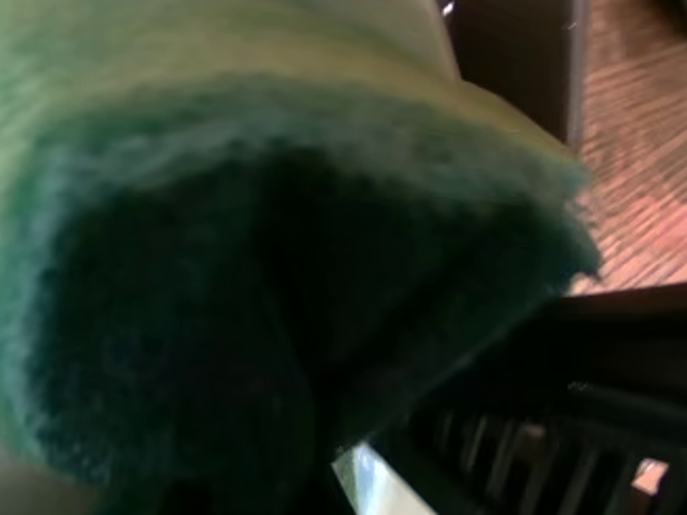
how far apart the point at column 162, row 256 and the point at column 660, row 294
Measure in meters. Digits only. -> 0.065
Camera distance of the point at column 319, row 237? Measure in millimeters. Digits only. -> 93
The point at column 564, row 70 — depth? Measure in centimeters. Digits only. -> 11.1
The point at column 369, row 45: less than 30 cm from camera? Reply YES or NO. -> YES.
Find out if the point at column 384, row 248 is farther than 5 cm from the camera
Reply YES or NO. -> YES.
